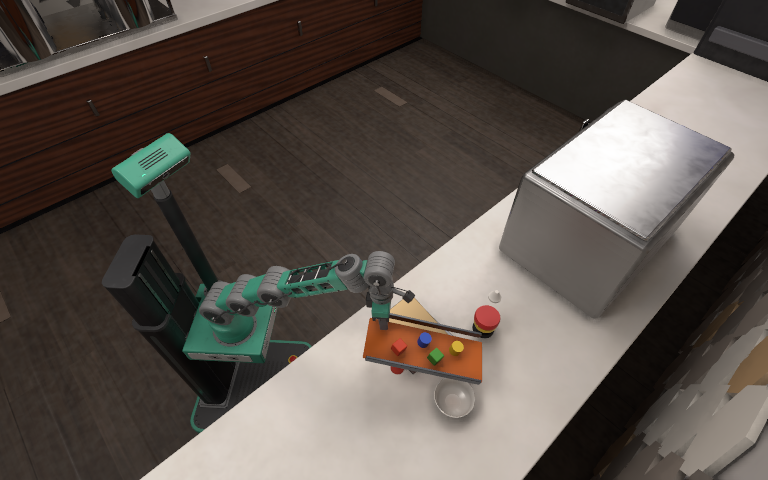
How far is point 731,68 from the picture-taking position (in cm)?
263.0

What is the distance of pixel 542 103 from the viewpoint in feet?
13.20

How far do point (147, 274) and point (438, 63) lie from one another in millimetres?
3857

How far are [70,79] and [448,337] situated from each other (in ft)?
9.48

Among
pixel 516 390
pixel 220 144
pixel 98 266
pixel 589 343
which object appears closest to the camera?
pixel 516 390

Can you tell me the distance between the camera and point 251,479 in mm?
1237

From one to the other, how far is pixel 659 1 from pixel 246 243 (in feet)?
11.60

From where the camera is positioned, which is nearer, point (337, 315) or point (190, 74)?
point (337, 315)

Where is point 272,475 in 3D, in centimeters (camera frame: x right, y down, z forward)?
(-31.6, 66.8, 124.4)

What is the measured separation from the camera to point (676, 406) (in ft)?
5.28

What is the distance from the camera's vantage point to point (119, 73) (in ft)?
9.58

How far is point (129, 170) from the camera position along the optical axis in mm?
1140

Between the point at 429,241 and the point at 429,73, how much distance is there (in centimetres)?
214.4

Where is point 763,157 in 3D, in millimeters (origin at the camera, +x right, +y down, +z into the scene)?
(1831, -398, 2116)

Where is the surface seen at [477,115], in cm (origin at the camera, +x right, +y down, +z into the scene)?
(83.2, -110.8, 390.4)

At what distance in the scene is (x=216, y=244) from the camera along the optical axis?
2972 mm

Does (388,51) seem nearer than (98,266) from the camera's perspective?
No

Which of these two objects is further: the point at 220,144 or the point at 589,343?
the point at 220,144

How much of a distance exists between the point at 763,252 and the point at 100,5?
442.2 centimetres

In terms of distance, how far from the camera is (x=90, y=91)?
286.6 centimetres

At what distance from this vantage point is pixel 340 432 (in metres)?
1.32

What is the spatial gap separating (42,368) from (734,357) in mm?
3201

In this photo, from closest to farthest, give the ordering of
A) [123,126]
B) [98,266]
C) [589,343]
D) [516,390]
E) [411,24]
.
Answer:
[516,390]
[589,343]
[98,266]
[123,126]
[411,24]
